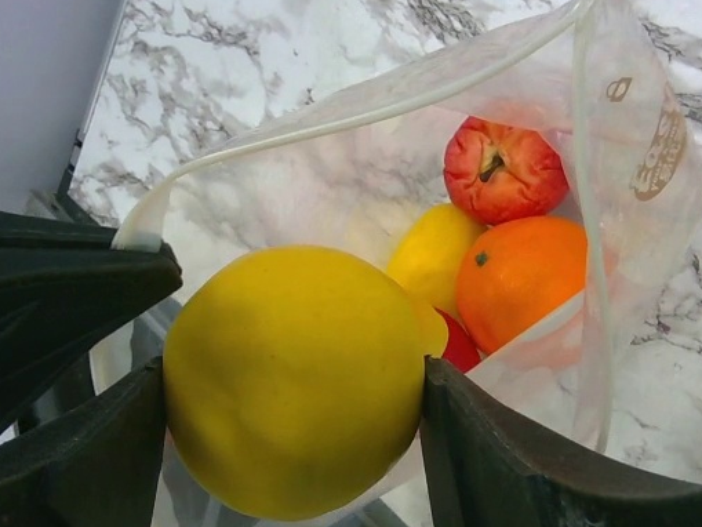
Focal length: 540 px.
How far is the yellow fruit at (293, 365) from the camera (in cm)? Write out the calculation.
Real size ~ 6.5 cm
Edges: (275, 519), (308, 245)
Apparent size = sqrt((308 - 275)**2 + (519 - 245)**2) = 276 px
Depth = focal length * real size / apparent size = 540 * 6.5 / 276 = 12.7 cm
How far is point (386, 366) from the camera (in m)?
0.120
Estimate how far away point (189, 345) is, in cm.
12.6
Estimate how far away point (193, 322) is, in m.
0.128
